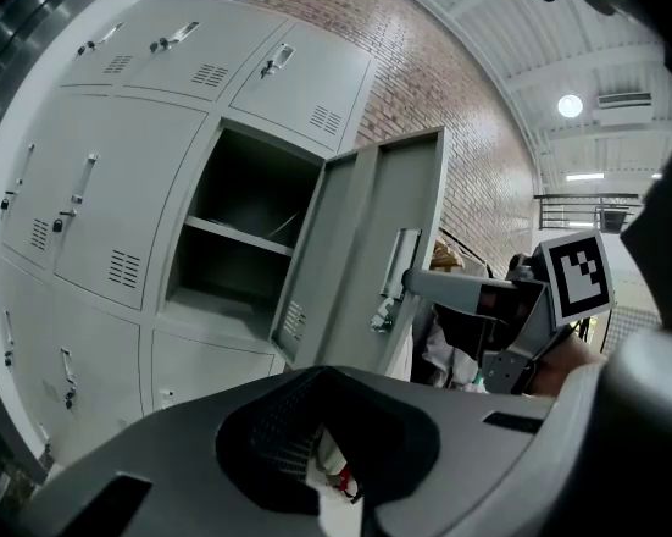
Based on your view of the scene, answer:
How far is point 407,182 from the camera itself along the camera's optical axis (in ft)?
0.777

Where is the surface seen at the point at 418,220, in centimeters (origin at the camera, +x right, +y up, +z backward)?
(10.1, 5.9, -21.3)

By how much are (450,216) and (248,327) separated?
5.043 ft

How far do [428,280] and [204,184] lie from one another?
0.473 meters

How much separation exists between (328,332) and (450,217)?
1.465m

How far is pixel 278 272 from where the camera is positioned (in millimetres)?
729

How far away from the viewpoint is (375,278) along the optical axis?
0.786 feet

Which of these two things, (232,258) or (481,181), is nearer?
(232,258)

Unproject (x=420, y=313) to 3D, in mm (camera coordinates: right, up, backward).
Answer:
(457, -239, -937)

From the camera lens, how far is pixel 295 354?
0.306m

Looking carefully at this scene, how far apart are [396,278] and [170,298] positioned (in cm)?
50.2

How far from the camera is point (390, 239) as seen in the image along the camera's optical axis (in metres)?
0.237

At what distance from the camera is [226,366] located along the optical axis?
1.076ft

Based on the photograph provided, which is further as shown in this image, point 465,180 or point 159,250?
point 465,180

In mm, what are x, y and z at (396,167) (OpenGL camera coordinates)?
(94, 154, -257)

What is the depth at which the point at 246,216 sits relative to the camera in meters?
0.628

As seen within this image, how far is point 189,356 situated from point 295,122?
21.75 inches

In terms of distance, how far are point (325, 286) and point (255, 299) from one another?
0.447m

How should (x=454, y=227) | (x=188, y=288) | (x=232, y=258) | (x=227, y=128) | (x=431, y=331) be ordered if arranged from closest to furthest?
(x=227, y=128) → (x=188, y=288) → (x=232, y=258) → (x=431, y=331) → (x=454, y=227)

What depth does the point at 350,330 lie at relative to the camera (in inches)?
9.63

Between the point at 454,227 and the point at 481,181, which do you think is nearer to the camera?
the point at 454,227

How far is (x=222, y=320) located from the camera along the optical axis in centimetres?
37.6

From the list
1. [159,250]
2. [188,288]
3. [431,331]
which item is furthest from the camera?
[431,331]
